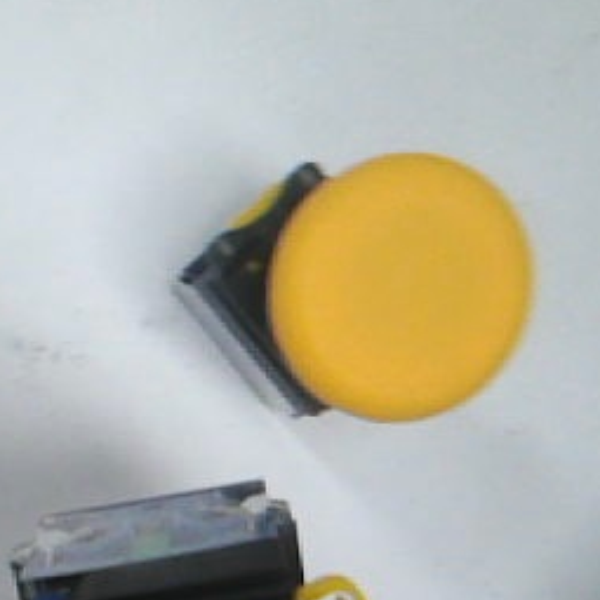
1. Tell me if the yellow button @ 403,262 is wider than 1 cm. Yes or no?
yes
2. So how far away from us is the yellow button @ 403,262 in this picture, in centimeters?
15.7 cm or so.
